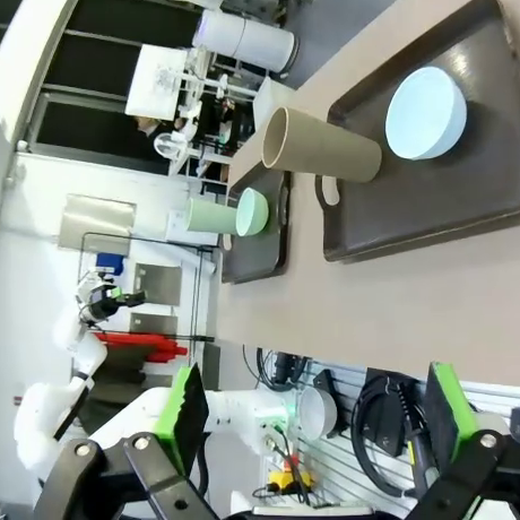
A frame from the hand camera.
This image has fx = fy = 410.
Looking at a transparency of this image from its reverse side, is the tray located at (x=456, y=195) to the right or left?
Left
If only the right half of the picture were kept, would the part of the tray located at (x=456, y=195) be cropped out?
No
